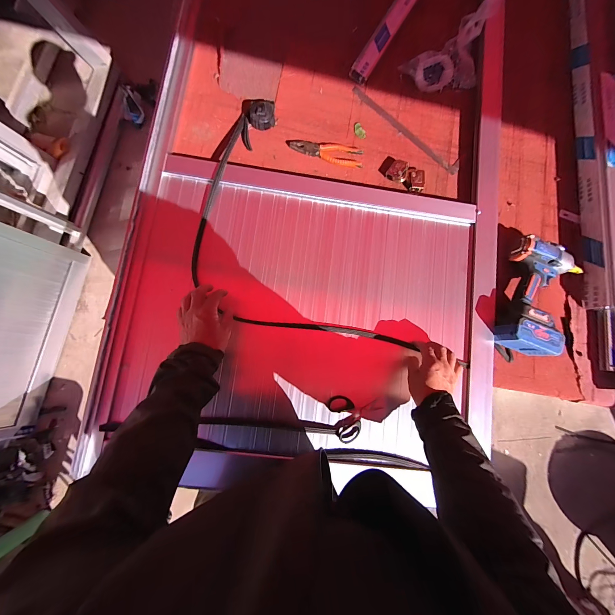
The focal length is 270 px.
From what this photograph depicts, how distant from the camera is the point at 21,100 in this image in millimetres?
1291

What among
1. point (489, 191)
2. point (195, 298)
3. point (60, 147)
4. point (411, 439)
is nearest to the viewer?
point (195, 298)

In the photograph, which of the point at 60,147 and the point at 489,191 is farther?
the point at 60,147

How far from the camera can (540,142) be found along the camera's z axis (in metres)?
0.72

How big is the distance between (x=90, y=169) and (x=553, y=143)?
70.74 inches

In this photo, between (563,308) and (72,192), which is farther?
(72,192)

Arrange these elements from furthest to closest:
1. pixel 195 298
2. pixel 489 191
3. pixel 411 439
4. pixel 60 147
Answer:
pixel 60 147 > pixel 489 191 > pixel 411 439 > pixel 195 298

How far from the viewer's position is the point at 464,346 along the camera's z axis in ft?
1.99

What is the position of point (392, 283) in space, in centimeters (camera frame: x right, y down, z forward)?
(18.8, -5.3, 60.9)

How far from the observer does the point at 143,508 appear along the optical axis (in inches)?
11.25

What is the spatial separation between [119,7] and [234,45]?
166.4cm

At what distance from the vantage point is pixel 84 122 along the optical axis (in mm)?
1289

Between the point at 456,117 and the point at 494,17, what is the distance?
238 mm

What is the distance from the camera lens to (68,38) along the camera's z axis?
1.21m

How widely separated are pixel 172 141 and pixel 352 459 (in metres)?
0.79

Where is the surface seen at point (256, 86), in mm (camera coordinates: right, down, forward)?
(-123, -532, 660)

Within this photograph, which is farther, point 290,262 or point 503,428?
point 503,428

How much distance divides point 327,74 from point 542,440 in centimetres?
175.5

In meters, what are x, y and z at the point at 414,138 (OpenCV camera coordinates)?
(0.269, -0.422, 0.687)

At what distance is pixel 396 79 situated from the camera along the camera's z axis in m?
0.70

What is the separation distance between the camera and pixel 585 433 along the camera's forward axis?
1351 mm

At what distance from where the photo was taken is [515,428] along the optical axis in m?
1.34

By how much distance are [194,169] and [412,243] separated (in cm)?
52.0
